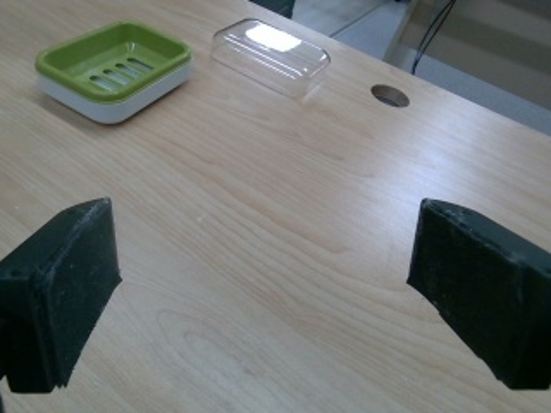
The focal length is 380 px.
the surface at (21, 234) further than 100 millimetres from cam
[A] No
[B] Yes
B
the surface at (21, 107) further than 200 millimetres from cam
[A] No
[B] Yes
B
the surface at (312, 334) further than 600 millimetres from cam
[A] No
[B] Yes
A
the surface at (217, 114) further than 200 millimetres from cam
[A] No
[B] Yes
B
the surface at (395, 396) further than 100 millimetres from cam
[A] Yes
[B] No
A
